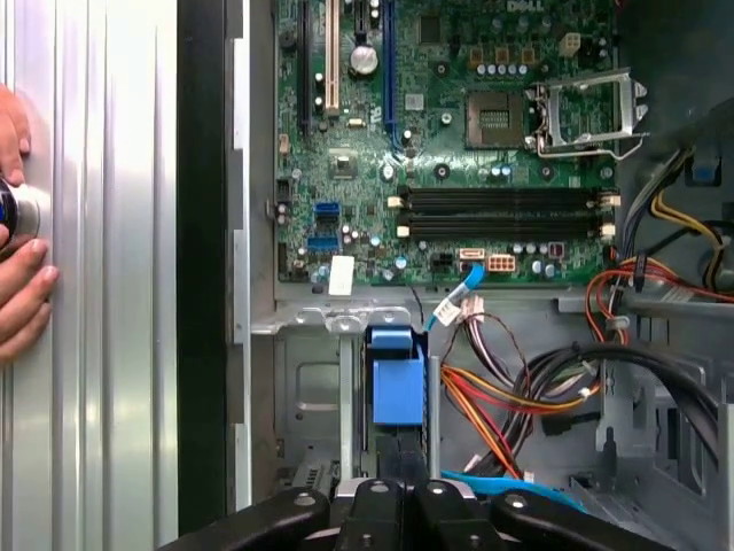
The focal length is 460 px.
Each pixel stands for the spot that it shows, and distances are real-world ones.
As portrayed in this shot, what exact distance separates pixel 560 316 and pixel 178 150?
279mm

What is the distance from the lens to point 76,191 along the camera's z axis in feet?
1.147

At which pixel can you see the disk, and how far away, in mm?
(392, 388), 187 mm

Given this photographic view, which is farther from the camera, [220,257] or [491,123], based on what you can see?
[491,123]

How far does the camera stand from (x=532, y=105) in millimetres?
324

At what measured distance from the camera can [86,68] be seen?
0.349 meters

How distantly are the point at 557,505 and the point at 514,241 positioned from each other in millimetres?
238

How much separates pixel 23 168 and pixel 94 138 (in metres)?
0.057

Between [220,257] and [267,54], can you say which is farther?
[267,54]

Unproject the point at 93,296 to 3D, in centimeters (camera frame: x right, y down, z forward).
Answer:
(-21.3, 1.2, 34.9)

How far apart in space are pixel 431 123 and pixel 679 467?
0.304 metres

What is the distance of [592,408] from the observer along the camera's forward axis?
0.332 m

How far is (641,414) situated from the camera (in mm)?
281

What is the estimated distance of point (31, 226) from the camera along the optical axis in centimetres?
34.5

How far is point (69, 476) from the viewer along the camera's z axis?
349mm

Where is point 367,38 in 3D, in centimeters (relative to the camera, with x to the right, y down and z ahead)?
(0.0, -17.5, 32.5)

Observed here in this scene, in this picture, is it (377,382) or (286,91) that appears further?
(286,91)

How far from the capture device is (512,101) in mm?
323
